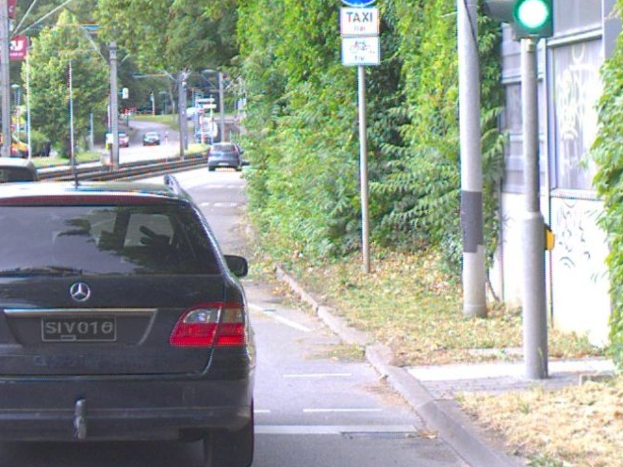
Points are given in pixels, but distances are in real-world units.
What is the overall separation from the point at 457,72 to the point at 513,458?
48.2 feet

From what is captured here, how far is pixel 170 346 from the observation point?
47.7 ft

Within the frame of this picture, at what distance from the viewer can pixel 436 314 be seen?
97.5 ft

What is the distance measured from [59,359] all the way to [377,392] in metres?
7.90

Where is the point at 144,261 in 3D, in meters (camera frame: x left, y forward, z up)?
(0.81, 15.58, -0.14)

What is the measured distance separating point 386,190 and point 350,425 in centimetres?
1784

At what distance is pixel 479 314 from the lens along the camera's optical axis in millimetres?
29796

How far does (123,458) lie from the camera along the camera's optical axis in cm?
1492

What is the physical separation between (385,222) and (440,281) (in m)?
4.43

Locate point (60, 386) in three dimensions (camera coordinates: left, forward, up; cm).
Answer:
(115, 1478, -70)

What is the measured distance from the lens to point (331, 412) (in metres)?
20.7

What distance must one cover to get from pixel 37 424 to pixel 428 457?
12.2ft

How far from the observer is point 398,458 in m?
17.8

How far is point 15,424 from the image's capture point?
14.8 metres

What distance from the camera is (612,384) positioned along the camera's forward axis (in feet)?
66.2

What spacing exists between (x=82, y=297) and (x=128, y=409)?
548 mm

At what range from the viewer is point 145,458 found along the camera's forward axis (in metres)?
15.0

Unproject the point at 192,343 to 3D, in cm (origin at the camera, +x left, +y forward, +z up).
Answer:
(55, 1485, -50)
